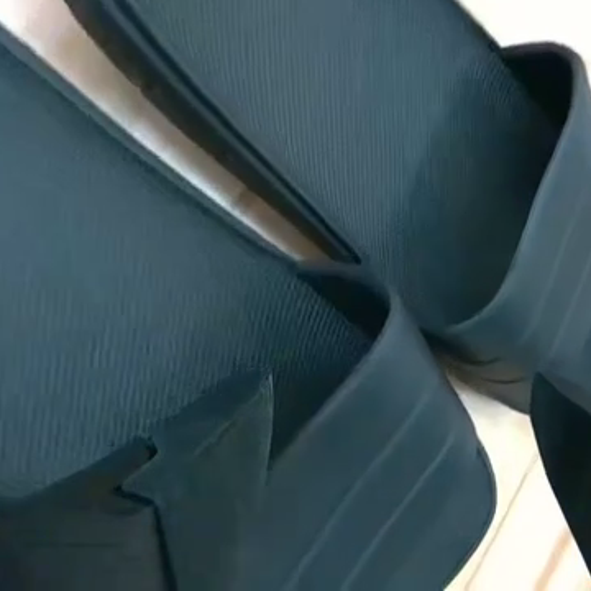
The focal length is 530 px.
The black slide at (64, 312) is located 8 centimeters from the end effector's fingertips.
